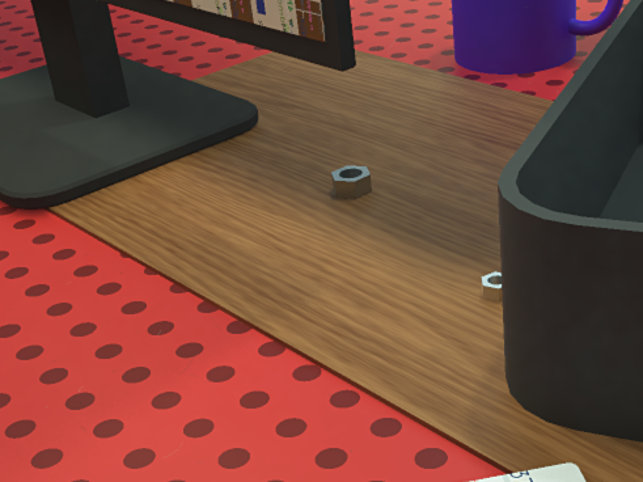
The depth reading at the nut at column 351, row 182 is 58 cm.
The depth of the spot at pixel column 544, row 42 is 72 cm.
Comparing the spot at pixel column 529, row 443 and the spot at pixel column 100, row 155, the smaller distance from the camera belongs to the spot at pixel column 529, row 443.
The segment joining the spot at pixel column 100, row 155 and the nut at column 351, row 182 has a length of 16 cm.
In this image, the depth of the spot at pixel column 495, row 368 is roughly 43 cm.
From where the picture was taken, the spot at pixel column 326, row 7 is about 46 cm away.
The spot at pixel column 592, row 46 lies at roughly 76 cm from the camera.
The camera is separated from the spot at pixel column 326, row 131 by 67 cm.
